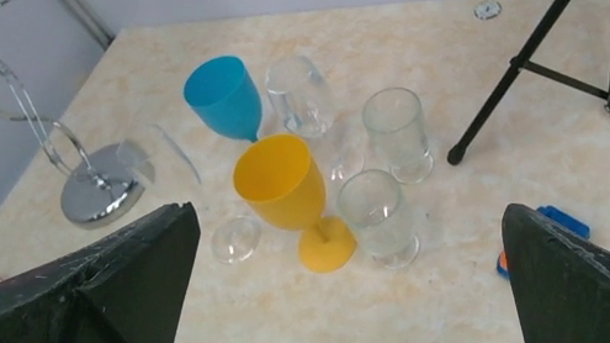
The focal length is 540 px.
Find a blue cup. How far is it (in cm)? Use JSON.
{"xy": [224, 79], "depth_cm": 68.1}
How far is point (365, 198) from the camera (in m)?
0.553
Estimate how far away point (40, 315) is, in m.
0.077
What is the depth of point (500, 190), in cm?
62.6
